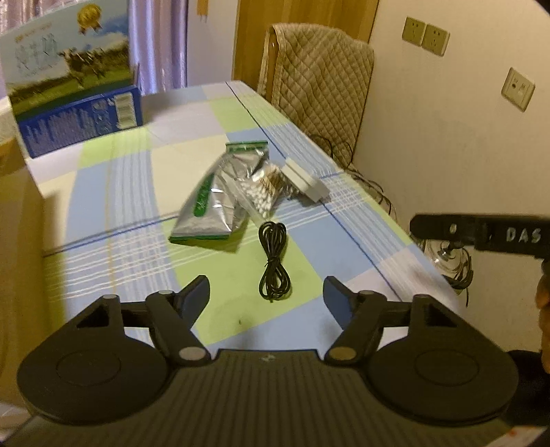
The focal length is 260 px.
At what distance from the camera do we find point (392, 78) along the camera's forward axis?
2.357ft

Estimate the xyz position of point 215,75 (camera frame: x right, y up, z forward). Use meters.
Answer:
(-0.188, 0.510, 0.806)

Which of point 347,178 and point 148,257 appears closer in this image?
point 148,257

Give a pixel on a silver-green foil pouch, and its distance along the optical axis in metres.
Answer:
(212, 203), 0.301 metres

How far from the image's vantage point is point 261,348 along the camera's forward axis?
225mm

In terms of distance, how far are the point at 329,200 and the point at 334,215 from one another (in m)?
0.029

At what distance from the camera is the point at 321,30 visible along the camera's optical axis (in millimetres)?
612

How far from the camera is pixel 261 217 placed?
13.22 inches

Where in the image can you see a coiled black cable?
[274,263]

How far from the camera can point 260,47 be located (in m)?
0.625

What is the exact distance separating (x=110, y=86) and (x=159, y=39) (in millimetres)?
1015

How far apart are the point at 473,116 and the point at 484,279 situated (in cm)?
49.6

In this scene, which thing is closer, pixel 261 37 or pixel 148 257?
pixel 148 257

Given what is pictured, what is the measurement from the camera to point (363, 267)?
30.3 cm

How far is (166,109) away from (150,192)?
282 mm

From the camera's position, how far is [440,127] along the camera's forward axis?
24.57 inches

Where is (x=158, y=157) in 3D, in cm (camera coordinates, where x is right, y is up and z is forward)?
(-18.7, 10.1, 40.2)

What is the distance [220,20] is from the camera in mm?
644

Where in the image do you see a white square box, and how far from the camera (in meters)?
[304,178], 0.330 meters

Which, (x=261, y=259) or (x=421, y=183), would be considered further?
(x=421, y=183)
